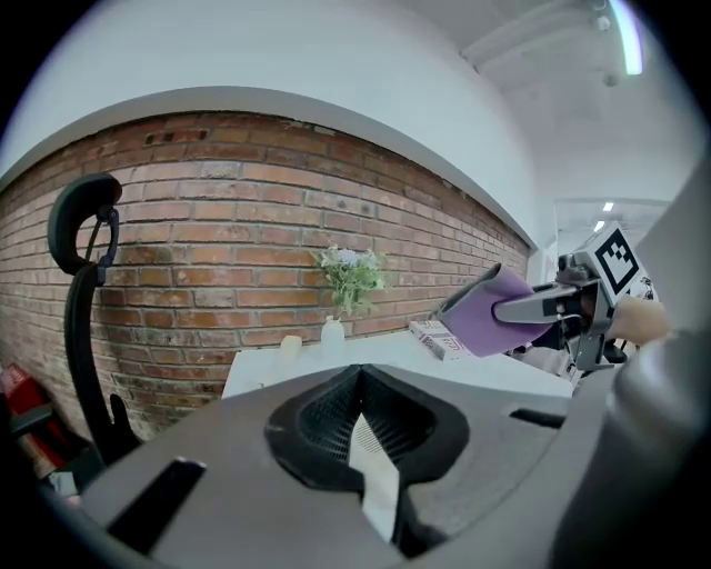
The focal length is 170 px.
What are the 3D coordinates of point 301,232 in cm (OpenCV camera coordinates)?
(-15.8, -14.5, 46.0)

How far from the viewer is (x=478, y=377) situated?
1.191ft

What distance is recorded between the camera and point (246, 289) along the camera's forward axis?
41.3 cm

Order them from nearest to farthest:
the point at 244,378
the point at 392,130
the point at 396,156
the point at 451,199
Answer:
the point at 244,378 → the point at 392,130 → the point at 396,156 → the point at 451,199

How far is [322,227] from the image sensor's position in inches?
19.09

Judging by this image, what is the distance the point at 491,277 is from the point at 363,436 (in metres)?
0.266

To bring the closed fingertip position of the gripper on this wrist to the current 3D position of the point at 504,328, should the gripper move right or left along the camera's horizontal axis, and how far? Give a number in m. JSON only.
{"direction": "right", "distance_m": 0.182}

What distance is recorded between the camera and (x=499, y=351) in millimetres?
180

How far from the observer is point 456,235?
780 mm

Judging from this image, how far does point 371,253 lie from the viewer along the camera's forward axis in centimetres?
41.5

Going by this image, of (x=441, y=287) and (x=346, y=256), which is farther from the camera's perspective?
(x=441, y=287)

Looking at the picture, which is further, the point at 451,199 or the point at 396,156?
the point at 451,199

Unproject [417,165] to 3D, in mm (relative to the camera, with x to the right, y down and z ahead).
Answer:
(259, -506, 609)

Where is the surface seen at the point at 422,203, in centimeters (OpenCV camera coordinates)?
(28.1, -33.7, 64.9)

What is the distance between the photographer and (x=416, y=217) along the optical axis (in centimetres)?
64.1

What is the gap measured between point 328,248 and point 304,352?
0.321 meters

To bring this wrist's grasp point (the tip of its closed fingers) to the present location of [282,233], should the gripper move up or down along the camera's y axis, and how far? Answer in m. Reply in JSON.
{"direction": "up", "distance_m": 0.191}

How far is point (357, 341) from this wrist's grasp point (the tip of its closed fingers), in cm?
48.0

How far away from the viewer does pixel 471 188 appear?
66.3 cm

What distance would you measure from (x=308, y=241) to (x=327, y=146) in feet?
1.059

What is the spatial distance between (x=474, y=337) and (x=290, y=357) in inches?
15.96

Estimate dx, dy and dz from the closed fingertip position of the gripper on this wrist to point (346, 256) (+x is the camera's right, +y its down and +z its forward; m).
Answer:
(-0.034, -0.120, 0.302)

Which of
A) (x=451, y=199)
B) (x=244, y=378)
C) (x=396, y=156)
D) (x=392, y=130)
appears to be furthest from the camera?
(x=451, y=199)

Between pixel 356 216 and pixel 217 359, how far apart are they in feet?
2.048

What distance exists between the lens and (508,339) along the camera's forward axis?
16.8 centimetres

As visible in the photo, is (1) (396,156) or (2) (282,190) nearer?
(2) (282,190)

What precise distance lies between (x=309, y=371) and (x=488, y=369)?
509 mm
